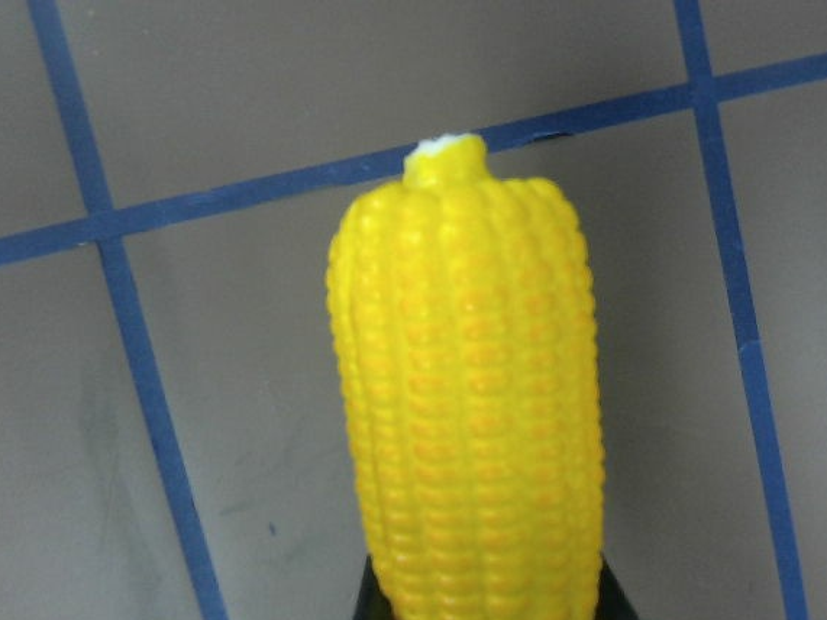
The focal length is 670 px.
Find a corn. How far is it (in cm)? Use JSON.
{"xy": [458, 278], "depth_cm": 11.2}
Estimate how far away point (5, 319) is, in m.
0.251
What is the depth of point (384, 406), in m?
0.118
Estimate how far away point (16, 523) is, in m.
0.261
